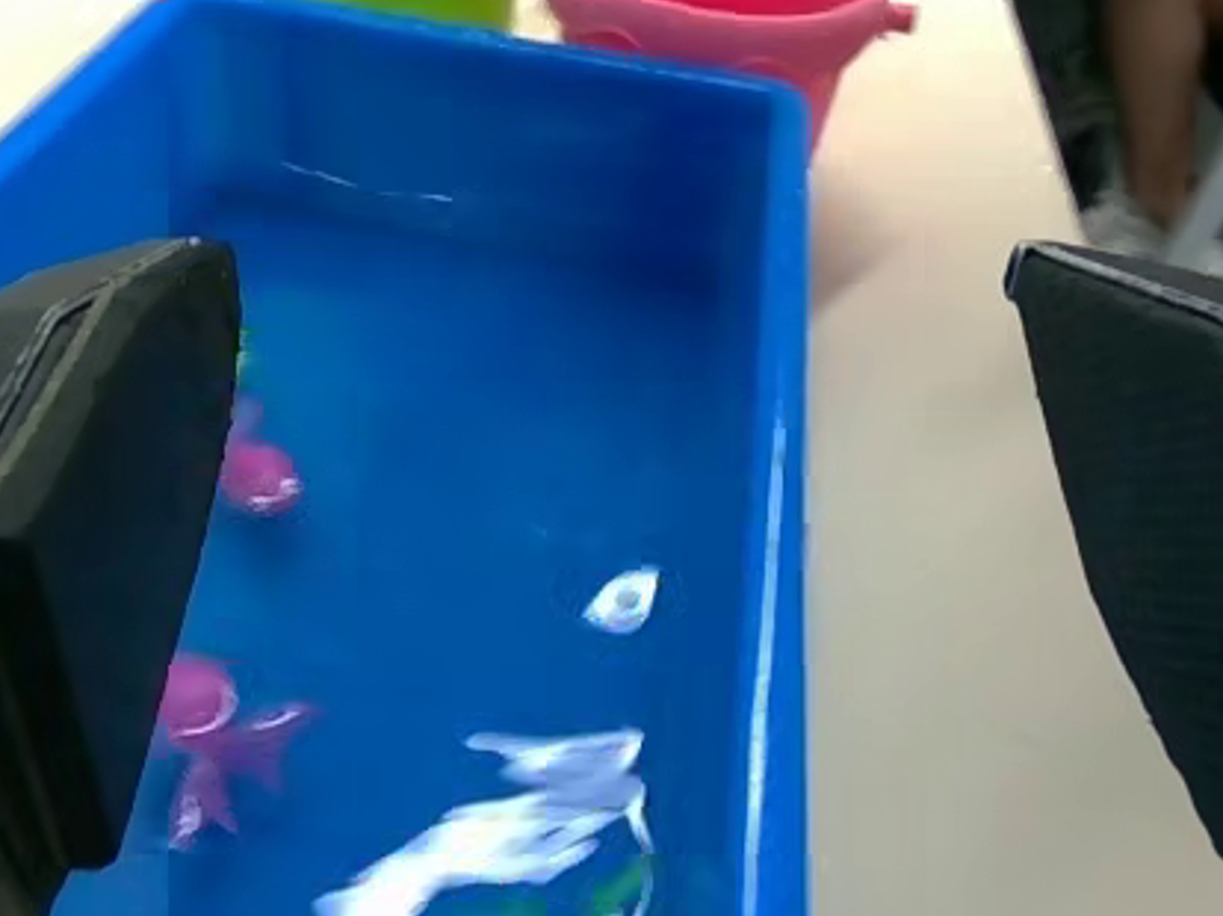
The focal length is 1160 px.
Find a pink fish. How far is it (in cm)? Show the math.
Pixel: (202, 725)
Edges: (171, 842), (239, 698)
Span in pixels = √((239 − 171)² + (842 − 698)²) = 159 px
Physical span ≈ 2.9 cm
Distance = focal length × physical span ÷ span in pixels = 1160 × 2.9 ÷ 159 = 21.2 cm
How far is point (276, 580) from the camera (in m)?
0.253
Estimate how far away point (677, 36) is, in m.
0.335
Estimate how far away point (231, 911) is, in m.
0.197
